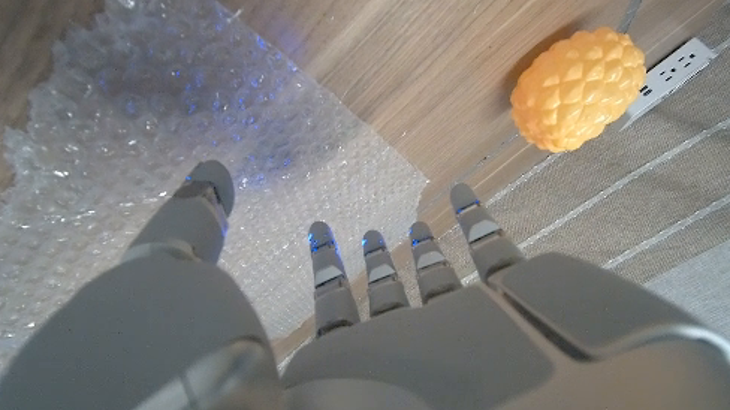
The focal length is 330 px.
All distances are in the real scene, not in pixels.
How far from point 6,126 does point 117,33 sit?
0.054 metres

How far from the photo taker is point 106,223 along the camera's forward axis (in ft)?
0.608

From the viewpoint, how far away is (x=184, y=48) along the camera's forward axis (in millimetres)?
139

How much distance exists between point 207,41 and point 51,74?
55 millimetres

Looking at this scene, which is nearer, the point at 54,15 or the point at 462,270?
the point at 54,15

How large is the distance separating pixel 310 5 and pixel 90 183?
0.133 meters

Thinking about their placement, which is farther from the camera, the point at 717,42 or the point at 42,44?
the point at 717,42

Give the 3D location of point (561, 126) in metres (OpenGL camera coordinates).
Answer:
(0.166, 0.060, -0.292)

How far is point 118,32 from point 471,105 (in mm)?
280

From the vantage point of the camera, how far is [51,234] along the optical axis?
0.170 m

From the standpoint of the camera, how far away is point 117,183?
17.0cm

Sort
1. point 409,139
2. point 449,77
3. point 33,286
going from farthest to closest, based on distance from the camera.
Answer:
point 409,139 > point 449,77 > point 33,286

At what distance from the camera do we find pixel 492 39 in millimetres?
260

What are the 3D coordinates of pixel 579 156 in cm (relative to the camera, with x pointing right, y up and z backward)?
(43.1, 8.7, -69.1)

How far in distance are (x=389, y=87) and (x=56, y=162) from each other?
0.186 meters

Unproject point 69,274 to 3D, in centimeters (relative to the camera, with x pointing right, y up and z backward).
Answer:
(-18.3, -4.0, -19.8)

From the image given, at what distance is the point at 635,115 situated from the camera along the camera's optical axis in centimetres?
60.4

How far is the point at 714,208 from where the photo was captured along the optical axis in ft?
1.976

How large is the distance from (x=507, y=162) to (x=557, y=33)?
0.281m

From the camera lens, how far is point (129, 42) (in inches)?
4.97

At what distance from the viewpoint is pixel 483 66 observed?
0.927 feet

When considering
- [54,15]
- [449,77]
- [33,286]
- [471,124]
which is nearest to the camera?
[54,15]

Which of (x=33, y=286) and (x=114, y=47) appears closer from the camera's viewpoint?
(x=114, y=47)
